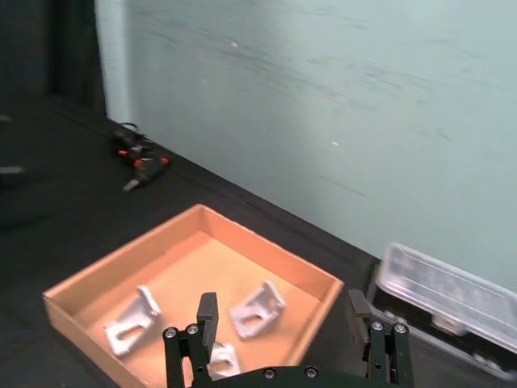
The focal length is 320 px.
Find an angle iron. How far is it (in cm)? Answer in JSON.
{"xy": [258, 307], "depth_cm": 32.7}
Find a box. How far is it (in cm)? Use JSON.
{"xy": [121, 263], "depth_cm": 32.3}
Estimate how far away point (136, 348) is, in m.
0.277
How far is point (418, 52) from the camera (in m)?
0.567
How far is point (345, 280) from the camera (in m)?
0.406
